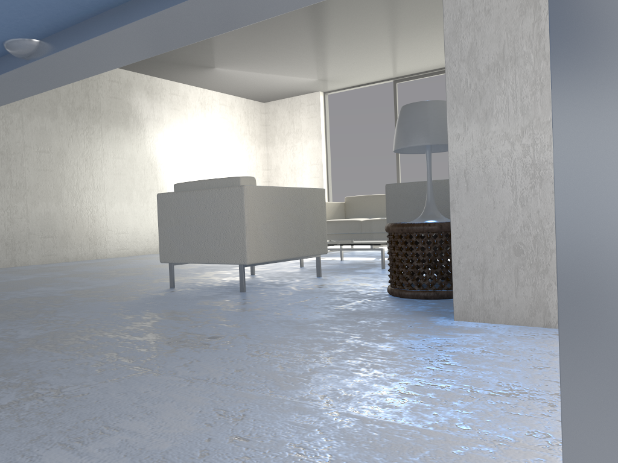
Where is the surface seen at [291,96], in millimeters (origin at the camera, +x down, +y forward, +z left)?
(-2297, 9116, 303)

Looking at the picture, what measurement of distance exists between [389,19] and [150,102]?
358cm

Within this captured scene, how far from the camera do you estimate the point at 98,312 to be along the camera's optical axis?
247 centimetres

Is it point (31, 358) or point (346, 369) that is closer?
point (346, 369)

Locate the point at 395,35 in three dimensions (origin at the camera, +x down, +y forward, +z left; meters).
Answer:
(-2.29, 6.24, -1.01)

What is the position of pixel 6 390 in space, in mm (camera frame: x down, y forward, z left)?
(390, 1308, 739)

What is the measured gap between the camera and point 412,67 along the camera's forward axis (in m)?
7.61

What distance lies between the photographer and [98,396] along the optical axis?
1.23m

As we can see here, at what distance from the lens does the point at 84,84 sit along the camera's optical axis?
6.69 m

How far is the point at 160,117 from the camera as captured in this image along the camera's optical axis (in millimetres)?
7631

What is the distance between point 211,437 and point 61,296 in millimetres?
2510

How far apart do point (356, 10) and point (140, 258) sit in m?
3.76

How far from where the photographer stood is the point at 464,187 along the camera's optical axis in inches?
74.9

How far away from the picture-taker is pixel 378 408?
1084 millimetres

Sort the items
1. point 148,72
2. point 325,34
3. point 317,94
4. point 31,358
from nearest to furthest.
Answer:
point 31,358 → point 325,34 → point 148,72 → point 317,94

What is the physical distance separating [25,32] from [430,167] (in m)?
2.00

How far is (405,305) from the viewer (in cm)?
232

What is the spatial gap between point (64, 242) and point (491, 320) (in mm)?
5793

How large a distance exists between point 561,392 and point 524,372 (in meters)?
0.81

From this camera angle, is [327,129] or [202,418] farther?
[327,129]

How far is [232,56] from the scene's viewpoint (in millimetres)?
6776

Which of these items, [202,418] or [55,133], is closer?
[202,418]

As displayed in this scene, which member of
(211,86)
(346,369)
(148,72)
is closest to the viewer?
(346,369)
